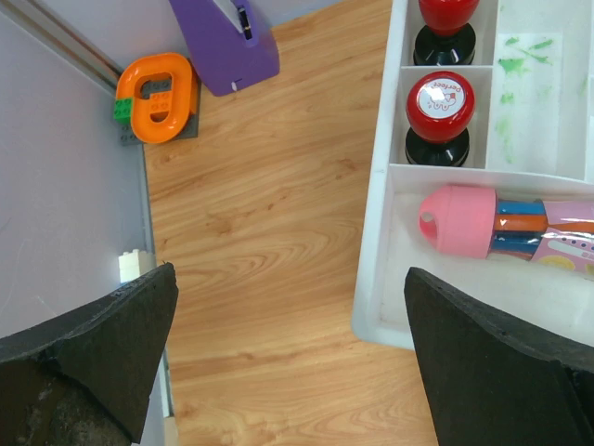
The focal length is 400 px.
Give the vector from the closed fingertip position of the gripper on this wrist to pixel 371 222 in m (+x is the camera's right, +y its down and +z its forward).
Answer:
(0.043, -0.019, 0.071)

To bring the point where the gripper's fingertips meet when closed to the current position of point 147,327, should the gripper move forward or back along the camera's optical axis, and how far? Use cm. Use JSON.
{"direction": "back", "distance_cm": 3.2}

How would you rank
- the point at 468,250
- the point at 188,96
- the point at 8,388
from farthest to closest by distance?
the point at 188,96 > the point at 468,250 > the point at 8,388

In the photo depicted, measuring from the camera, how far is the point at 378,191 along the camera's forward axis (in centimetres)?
22.2

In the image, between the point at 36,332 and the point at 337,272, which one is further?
the point at 337,272

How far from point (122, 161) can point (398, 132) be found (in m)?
0.481

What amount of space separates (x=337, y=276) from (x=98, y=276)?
0.306m

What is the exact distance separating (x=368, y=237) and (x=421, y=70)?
0.342ft

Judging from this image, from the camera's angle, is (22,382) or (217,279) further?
(217,279)

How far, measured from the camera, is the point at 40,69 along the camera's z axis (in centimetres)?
49.4

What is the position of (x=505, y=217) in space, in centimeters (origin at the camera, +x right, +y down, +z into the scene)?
(11.5, -0.3, 22.1)

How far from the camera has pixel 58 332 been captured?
0.274 ft

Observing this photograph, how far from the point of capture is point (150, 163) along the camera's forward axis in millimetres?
593

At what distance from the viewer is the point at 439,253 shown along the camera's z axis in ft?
0.861

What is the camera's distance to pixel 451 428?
0.349 ft

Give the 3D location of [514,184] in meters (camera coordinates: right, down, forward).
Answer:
(0.121, -0.021, 0.223)

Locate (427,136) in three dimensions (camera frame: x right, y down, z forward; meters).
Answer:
(0.072, -0.048, 0.223)

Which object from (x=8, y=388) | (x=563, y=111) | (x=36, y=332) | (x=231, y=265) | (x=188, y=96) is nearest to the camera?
(x=8, y=388)

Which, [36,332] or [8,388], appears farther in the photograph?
[36,332]

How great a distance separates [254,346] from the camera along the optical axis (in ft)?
1.621

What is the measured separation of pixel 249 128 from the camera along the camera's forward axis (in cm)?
56.2

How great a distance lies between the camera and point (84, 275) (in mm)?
490

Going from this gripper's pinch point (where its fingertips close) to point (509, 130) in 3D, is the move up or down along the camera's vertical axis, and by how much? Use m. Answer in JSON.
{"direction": "up", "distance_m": 0.081}

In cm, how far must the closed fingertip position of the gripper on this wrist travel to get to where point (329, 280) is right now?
34.4

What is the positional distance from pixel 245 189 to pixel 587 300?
15.77 inches

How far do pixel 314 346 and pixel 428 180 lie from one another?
294 millimetres

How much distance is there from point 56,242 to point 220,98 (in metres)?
0.292
